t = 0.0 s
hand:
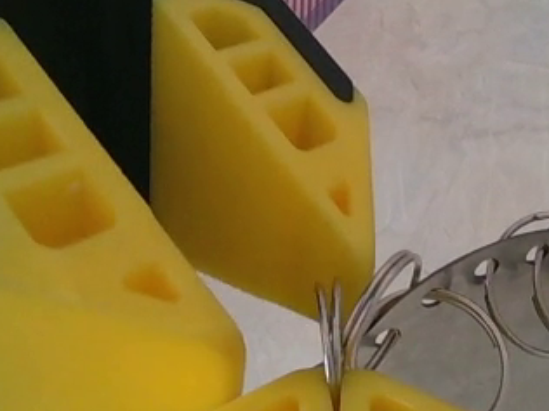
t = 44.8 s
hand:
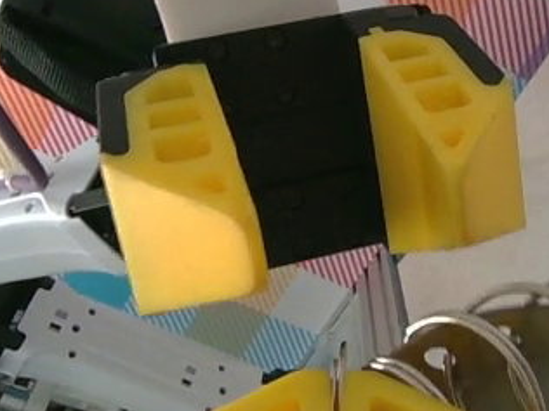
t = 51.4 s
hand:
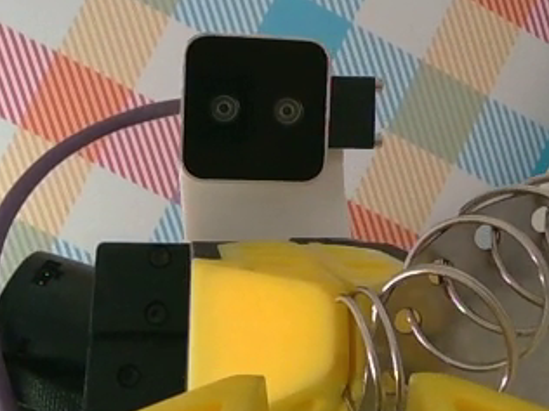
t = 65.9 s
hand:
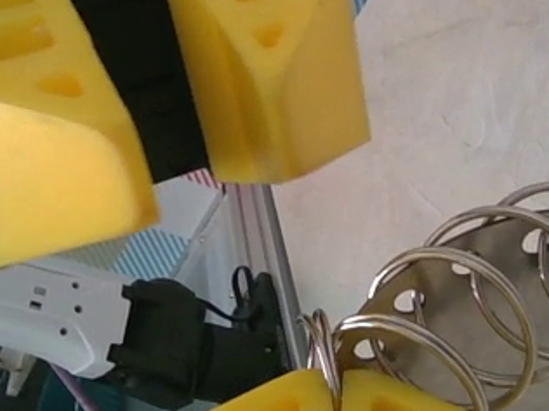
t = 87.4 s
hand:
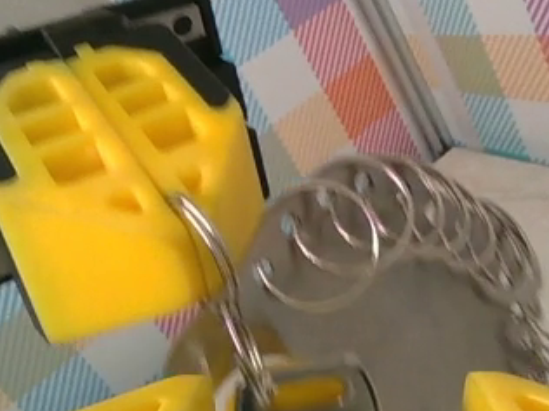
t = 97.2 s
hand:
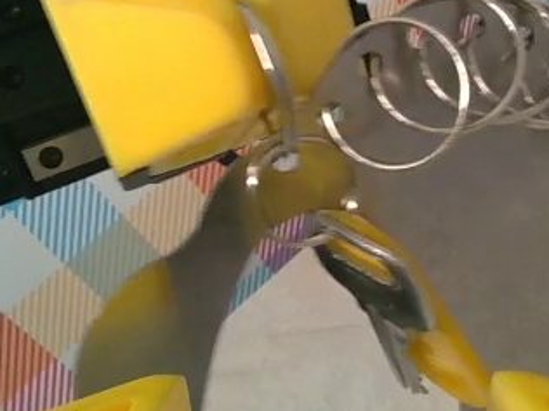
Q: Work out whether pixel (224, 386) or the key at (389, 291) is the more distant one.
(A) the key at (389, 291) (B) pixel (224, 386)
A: B
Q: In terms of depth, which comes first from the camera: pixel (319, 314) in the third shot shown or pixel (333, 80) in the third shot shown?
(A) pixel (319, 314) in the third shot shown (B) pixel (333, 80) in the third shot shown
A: A
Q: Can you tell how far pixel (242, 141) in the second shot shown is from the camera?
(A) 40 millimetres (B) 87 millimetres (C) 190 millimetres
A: C
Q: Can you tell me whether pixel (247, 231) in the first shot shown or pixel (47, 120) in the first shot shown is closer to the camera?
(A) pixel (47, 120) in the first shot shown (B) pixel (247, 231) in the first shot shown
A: A
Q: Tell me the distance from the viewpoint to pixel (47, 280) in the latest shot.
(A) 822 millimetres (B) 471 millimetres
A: A
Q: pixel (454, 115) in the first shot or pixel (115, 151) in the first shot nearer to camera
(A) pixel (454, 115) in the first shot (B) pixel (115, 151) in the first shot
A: B
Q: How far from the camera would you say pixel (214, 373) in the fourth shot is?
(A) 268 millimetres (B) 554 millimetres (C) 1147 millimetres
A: B
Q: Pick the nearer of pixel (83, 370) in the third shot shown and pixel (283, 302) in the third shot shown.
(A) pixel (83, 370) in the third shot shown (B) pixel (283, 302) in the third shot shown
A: B
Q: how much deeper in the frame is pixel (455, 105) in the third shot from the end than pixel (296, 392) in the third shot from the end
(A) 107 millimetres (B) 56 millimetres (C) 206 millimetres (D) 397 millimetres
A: D
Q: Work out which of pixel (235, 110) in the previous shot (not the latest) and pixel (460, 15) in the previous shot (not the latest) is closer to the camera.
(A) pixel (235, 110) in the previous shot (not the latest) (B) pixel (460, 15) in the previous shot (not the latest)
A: A
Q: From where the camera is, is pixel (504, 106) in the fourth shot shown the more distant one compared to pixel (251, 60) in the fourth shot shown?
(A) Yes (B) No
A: A
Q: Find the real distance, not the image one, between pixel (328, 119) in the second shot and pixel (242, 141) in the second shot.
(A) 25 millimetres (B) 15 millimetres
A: A
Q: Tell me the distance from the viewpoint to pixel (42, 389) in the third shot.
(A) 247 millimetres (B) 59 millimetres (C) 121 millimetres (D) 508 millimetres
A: A
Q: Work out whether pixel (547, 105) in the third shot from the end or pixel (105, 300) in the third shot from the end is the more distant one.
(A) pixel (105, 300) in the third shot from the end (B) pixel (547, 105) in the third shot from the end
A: A
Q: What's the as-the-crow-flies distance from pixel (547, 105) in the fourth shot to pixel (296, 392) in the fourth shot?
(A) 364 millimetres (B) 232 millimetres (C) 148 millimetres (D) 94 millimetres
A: A
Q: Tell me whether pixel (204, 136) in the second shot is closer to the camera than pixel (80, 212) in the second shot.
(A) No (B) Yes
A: B
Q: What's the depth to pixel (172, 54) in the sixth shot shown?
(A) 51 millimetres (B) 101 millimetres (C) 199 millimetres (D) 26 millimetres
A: B
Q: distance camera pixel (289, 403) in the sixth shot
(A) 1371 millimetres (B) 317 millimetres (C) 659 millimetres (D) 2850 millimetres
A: C
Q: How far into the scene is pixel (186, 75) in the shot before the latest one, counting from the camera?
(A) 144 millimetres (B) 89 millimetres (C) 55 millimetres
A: A
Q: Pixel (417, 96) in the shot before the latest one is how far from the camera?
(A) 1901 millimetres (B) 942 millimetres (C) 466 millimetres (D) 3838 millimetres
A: B
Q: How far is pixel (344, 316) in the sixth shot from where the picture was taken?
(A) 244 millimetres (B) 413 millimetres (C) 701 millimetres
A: C
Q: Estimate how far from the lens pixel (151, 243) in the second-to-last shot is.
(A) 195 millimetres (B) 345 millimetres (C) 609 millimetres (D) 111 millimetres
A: D
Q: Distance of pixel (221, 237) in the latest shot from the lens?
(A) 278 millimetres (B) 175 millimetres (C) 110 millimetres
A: C
